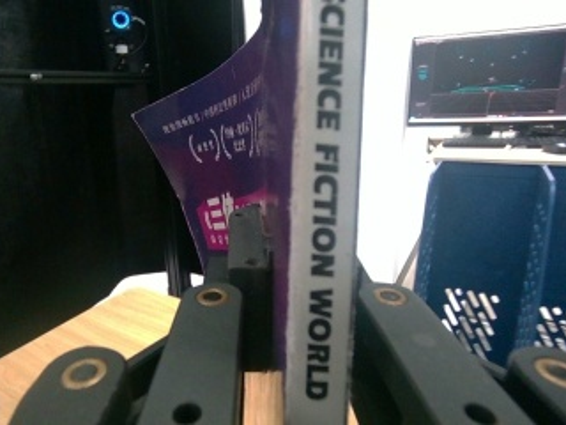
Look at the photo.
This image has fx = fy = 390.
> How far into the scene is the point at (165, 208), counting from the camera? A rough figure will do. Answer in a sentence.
The point at (165, 208) lies at roughly 1.6 m from the camera.
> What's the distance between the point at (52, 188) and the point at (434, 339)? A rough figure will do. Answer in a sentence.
The estimated distance from the point at (434, 339) to the point at (52, 188) is 1.5 m.
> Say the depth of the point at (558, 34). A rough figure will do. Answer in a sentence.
The depth of the point at (558, 34) is 1.5 m.
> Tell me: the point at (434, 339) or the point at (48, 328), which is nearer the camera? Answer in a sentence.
Checking the point at (434, 339) against the point at (48, 328), the one with less depth is the point at (434, 339).
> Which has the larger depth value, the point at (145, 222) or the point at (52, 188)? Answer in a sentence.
For the point at (145, 222) versus the point at (52, 188), the deeper object is the point at (145, 222).
